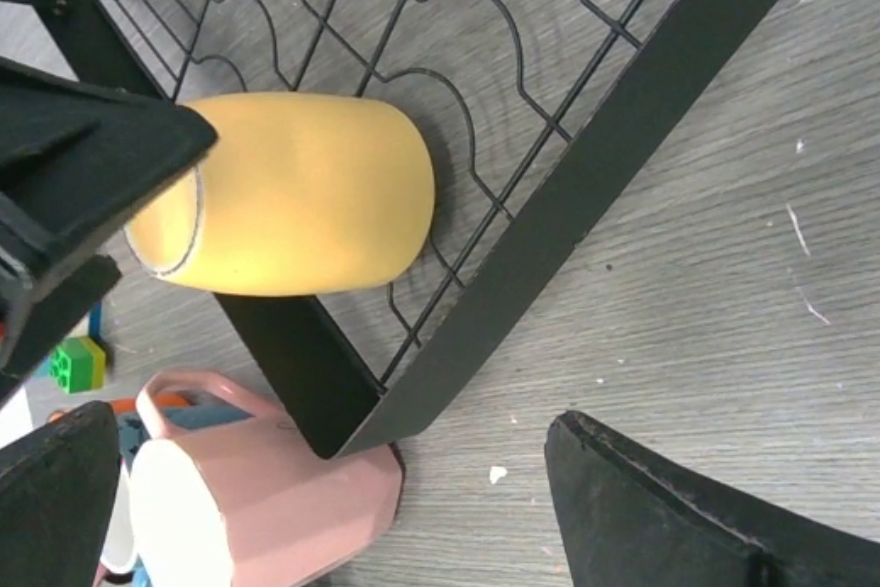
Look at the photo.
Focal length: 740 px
Rotating the image by a full turn, which half holds the pink cup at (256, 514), right or left?
=> left
Going by the picture, should the pink cup be shifted right or left to make it less off-centre?
=> right
